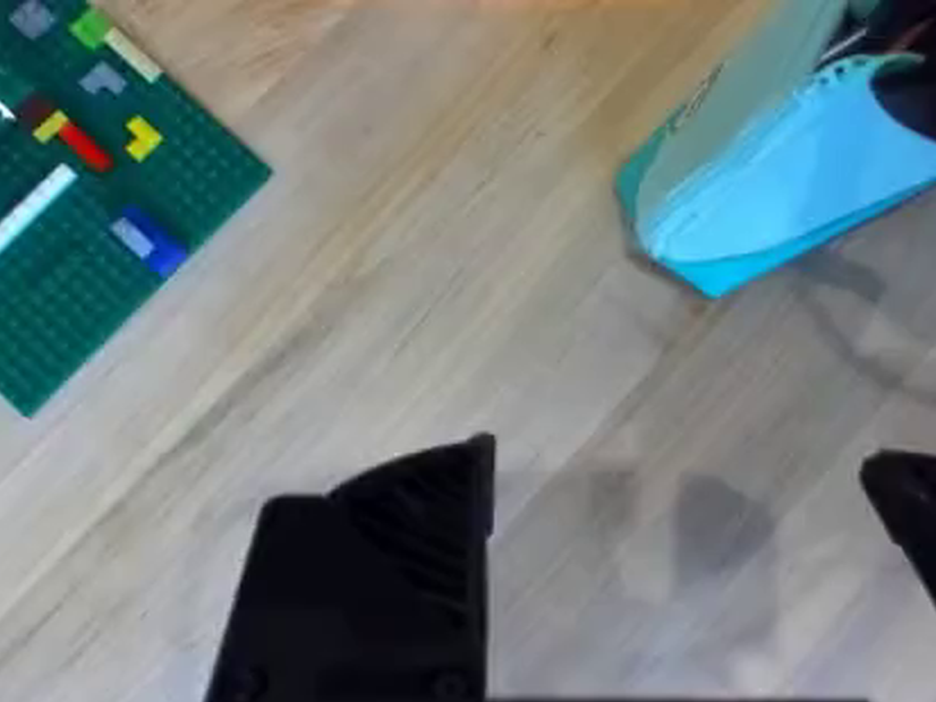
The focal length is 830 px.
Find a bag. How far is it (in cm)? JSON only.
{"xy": [801, 184], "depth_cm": 34.3}
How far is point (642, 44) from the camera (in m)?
0.414
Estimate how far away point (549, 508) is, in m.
0.377
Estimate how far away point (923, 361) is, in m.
0.391
